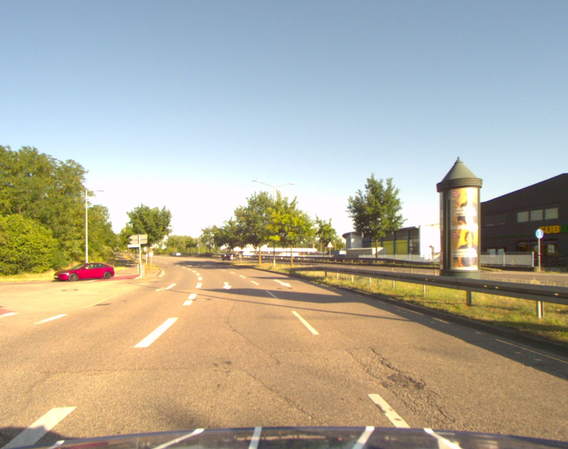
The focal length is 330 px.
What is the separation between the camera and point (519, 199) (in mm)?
34950

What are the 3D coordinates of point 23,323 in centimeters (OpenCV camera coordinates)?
(-721, 271, 833)

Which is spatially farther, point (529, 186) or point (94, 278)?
point (529, 186)

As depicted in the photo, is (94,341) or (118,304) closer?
(94,341)

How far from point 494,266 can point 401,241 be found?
2874 centimetres

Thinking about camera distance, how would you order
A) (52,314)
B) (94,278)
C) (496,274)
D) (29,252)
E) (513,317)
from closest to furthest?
(513,317), (52,314), (496,274), (94,278), (29,252)

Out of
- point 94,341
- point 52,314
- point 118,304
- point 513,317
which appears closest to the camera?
point 94,341

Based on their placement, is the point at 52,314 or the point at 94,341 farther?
the point at 52,314

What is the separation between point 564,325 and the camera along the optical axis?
6810mm

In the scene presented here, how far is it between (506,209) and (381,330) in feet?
116

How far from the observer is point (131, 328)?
7802mm

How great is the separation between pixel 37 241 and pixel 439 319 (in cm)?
3391

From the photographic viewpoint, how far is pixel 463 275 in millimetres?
14093

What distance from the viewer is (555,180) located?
1275 inches

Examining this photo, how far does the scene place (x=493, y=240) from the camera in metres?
37.1

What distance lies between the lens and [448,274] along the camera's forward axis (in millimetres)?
14434

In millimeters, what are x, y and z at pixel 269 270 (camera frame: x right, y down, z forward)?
(-1575, 4445, 31233)

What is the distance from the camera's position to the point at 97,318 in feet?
30.2

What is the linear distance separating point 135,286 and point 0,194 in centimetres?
2671

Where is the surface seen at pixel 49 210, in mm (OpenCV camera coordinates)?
(-25527, -1523, 34292)

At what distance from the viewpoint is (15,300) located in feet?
42.6

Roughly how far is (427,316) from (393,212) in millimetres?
30543

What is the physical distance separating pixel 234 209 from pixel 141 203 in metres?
11.8
